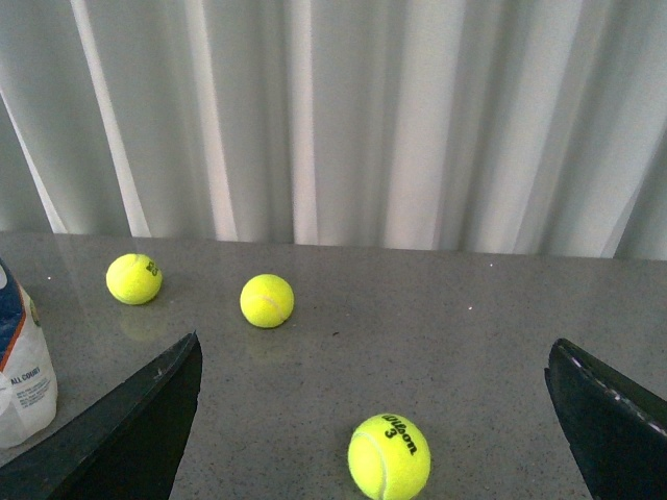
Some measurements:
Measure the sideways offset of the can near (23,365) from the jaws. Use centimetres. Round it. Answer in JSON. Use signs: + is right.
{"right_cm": -28}
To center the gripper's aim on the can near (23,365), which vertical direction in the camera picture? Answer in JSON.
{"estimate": "down"}
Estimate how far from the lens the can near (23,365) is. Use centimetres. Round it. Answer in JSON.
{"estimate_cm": 36}
